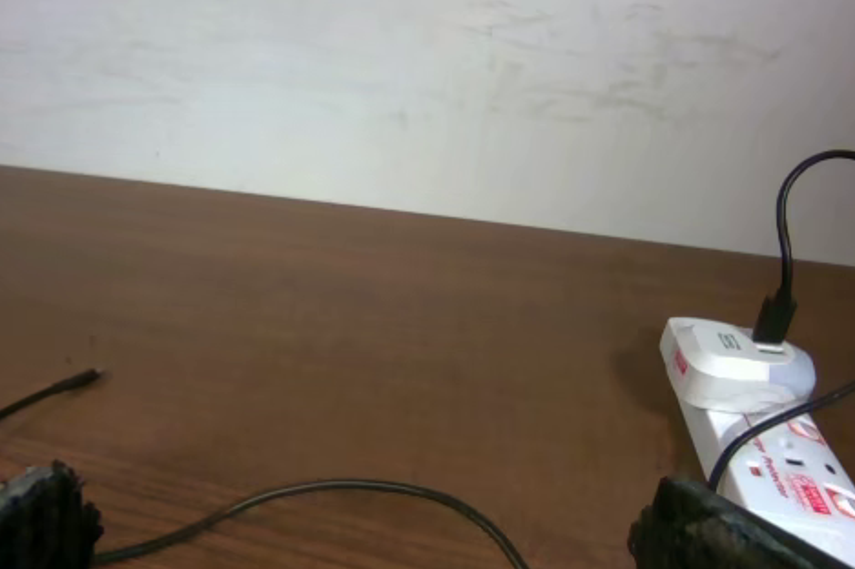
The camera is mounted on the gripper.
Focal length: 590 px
- Swinging the camera left or right would put the white adapter seen at 742,382 closer to the centre of view. Which is it?
= right
- Which side edge, right or left, would the white adapter seen at 742,382 leave the frame through if it took the shortest horizontal path out?
= right
